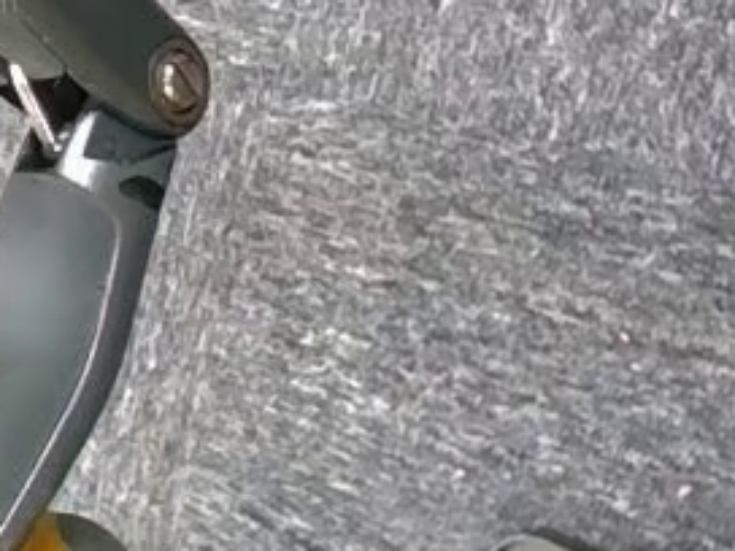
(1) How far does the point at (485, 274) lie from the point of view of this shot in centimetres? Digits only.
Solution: 64.6
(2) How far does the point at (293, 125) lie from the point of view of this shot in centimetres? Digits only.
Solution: 71.4
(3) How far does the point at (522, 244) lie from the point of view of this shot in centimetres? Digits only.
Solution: 63.5
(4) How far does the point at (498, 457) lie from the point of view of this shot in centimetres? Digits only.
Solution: 64.1
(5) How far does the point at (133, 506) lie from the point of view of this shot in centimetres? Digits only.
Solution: 78.0
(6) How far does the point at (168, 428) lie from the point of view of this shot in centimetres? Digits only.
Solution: 76.4
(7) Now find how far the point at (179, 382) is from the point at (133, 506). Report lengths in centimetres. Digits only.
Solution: 9.6
